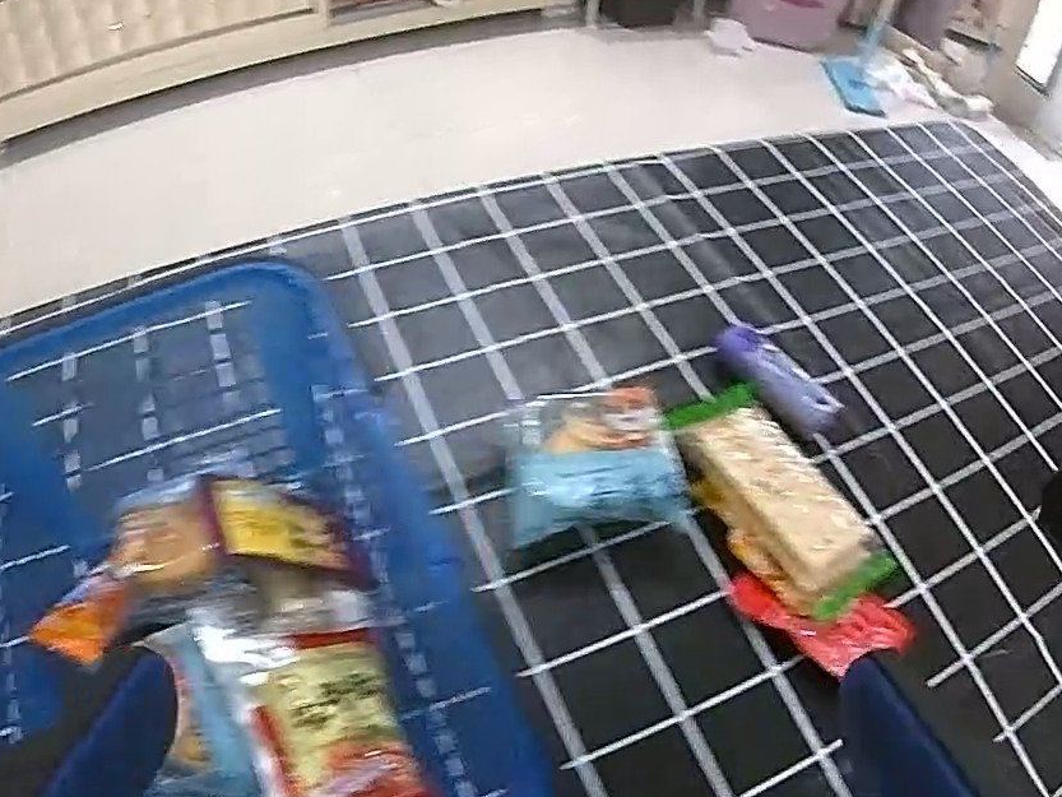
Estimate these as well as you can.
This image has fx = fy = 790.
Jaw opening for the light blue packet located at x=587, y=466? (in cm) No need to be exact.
8 centimetres
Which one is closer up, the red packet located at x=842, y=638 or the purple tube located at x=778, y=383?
The red packet
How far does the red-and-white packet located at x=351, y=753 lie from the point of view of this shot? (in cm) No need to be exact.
28 centimetres
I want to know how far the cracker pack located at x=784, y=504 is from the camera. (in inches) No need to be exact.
15 inches
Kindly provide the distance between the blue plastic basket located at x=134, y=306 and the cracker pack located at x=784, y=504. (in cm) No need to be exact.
31 centimetres
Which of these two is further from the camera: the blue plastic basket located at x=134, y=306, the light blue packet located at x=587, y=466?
The light blue packet
